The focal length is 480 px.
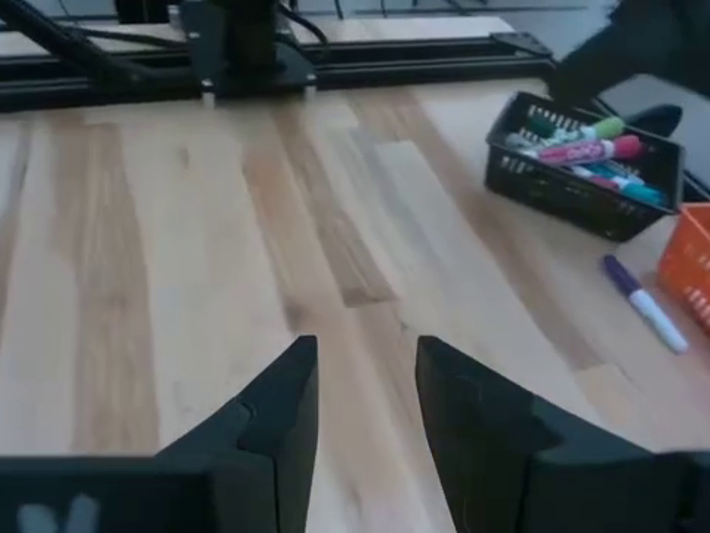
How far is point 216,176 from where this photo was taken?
411mm

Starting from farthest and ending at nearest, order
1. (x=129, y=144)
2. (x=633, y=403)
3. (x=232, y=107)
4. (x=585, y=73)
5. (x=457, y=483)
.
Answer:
1. (x=232, y=107)
2. (x=129, y=144)
3. (x=633, y=403)
4. (x=585, y=73)
5. (x=457, y=483)

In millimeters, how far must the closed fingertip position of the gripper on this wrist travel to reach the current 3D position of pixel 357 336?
217

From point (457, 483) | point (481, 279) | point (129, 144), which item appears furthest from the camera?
point (129, 144)

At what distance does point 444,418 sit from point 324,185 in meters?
0.353

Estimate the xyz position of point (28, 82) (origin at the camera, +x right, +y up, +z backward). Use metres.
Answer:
(-0.313, 0.177, -0.438)

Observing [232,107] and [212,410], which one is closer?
[212,410]

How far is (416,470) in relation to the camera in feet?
0.893

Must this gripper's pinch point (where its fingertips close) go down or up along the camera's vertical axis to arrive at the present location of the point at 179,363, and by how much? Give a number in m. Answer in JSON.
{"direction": "down", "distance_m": 0.041}

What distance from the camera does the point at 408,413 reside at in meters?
0.294

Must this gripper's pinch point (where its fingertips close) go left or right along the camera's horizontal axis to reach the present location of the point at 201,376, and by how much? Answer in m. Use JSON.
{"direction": "left", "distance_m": 0.097}

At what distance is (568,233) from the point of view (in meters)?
0.429

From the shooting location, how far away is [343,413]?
0.942 ft

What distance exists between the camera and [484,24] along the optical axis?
0.709 meters

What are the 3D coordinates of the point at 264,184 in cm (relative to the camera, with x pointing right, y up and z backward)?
(-7.9, 7.1, -41.4)

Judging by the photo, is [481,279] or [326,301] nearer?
[326,301]

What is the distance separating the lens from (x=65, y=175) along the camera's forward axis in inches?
15.15

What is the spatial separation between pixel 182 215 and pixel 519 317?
0.269 meters

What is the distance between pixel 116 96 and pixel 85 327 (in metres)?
0.269

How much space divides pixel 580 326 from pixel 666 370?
6.1 cm

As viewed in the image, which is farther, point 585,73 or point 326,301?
point 326,301

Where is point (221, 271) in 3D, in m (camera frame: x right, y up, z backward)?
(-0.097, -0.004, -0.344)

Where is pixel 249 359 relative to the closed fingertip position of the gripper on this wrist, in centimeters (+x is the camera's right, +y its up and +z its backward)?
(-7.0, -4.0, -19.2)

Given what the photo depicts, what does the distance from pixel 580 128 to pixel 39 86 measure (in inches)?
19.87

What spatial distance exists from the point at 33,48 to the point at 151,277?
34.2 centimetres

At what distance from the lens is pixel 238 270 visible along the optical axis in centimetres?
34.7

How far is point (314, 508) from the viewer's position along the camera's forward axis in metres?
0.250
